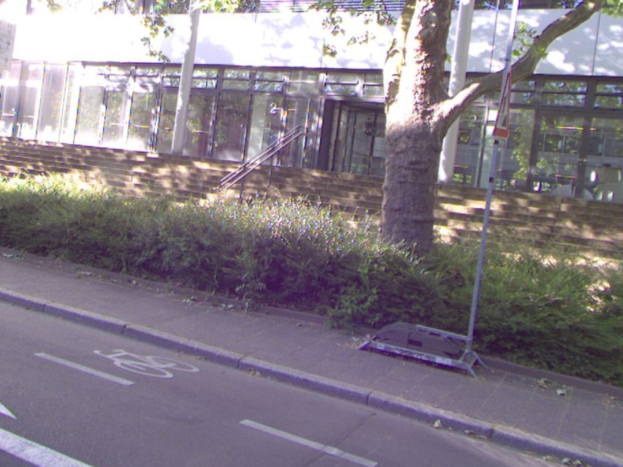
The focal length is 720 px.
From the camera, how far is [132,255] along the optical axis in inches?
388

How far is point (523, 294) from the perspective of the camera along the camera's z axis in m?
8.36

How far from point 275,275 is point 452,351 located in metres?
2.46

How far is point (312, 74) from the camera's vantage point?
23568mm

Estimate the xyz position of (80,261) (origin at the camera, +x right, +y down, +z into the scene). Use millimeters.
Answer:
(-3403, 411, 10279)

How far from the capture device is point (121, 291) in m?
9.15

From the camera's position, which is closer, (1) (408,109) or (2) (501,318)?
(2) (501,318)

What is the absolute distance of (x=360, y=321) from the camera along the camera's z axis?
8.53 metres

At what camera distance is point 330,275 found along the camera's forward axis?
346 inches

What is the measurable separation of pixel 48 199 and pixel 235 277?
4.29m

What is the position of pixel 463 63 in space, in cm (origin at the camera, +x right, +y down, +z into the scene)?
(342, -376, 1712)

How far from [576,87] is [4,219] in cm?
1944

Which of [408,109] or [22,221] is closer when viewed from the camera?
[408,109]

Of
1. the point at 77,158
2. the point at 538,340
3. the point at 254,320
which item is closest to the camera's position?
the point at 538,340

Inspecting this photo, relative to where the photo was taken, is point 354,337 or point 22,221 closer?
point 354,337

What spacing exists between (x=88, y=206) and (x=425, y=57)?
5.54 metres

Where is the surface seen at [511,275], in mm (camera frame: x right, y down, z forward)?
(2262, 458, 8876)

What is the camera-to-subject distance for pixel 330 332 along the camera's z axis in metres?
8.34

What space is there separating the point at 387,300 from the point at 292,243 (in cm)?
132

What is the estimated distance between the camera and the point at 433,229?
30.0 feet

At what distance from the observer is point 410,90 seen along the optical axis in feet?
29.5

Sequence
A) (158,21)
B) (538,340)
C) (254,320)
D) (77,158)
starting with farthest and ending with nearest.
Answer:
(77,158) > (158,21) > (254,320) > (538,340)

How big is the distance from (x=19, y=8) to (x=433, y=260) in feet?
81.6
